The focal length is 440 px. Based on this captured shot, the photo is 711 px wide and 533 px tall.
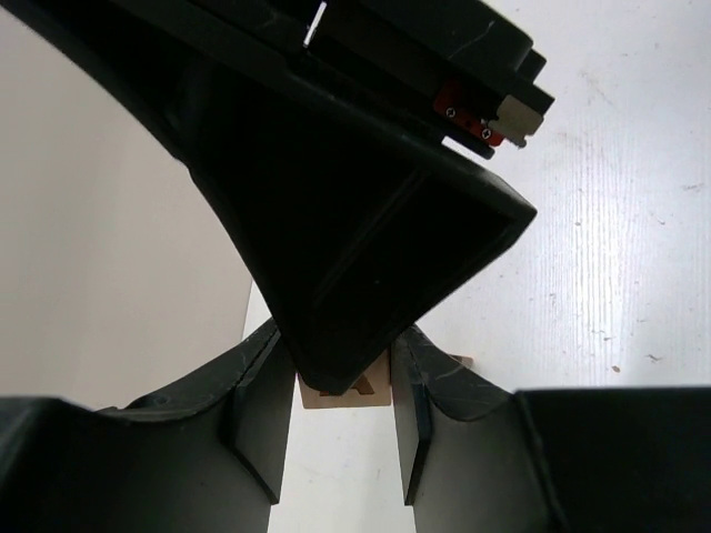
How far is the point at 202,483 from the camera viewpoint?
2.47 inches

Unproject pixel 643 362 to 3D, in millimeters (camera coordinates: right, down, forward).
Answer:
(221, 70, 334)

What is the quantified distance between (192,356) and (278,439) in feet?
1.683

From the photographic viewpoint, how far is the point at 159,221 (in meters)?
0.544

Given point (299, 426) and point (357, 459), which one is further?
point (299, 426)

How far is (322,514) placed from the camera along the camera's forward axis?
1.581 feet

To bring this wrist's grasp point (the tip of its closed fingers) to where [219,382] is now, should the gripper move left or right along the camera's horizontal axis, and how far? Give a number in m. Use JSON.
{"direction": "left", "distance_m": 0.022}

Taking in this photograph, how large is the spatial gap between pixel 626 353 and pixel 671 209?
0.122 meters

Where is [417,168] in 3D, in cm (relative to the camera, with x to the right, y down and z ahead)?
(1.1, -1.9, 7.9)

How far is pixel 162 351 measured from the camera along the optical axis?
544mm

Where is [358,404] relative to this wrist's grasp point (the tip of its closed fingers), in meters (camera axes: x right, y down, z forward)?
(0.006, 0.027, -0.008)

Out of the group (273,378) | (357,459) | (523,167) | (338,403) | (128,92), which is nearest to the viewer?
(128,92)

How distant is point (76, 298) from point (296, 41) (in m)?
0.502

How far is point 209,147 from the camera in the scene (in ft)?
0.249

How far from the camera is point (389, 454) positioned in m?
0.449

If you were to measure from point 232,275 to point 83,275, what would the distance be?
200 millimetres

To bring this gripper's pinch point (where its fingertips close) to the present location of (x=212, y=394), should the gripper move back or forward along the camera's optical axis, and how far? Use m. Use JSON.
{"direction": "back", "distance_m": 0.070}

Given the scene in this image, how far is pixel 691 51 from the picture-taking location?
0.366 m

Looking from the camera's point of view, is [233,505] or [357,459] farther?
[357,459]

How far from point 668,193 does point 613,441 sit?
40.4 cm

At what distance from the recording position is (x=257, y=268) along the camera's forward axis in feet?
0.318

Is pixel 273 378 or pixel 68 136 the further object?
pixel 68 136

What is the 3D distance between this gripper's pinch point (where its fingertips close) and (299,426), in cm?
42.8

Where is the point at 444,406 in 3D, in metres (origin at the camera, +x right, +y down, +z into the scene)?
(0.014, 0.021, 0.068)

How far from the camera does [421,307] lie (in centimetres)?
10.2

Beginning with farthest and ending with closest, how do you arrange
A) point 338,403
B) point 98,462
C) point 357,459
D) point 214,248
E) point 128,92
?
point 214,248
point 357,459
point 338,403
point 128,92
point 98,462

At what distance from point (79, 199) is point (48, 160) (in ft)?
0.153
